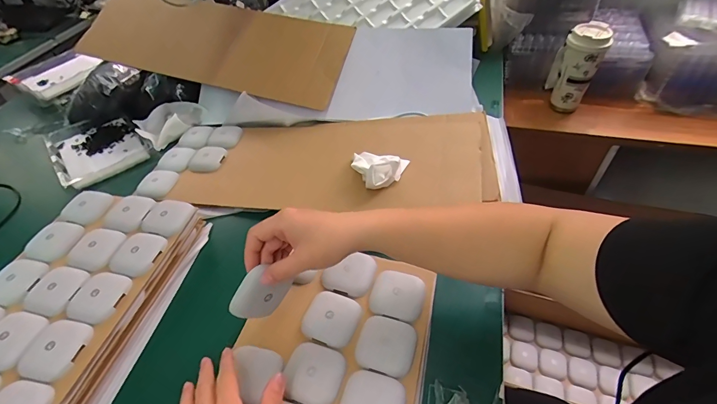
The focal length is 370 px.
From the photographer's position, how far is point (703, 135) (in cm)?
80.6

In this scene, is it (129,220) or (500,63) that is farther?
(500,63)

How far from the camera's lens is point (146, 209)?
570 mm

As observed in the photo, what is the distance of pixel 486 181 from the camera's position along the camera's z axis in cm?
58.1

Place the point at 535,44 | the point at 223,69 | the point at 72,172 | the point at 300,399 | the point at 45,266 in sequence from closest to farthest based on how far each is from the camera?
the point at 300,399, the point at 45,266, the point at 72,172, the point at 223,69, the point at 535,44

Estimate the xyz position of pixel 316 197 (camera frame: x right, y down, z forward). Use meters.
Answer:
(-0.069, -0.007, 0.603)

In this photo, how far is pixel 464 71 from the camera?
79.6 cm

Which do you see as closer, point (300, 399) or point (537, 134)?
point (300, 399)

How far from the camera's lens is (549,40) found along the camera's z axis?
0.867 m

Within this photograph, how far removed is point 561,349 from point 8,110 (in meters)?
1.537

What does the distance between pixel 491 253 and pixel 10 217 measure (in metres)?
0.829

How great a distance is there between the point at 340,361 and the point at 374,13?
0.742 metres

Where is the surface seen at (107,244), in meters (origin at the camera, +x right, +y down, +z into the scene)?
(-0.362, 0.061, 0.528)

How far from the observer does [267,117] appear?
766 mm

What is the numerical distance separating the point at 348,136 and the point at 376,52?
253 millimetres

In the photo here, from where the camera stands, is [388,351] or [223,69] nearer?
[388,351]

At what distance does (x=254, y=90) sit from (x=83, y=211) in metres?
0.427

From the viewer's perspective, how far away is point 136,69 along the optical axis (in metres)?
0.809

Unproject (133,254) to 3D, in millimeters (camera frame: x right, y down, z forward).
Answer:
(-309, 73, 504)

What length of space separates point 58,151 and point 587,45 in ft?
3.679

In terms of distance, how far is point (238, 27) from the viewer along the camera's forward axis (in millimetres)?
770

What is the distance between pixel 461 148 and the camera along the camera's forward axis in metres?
0.617

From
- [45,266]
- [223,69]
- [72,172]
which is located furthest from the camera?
[223,69]
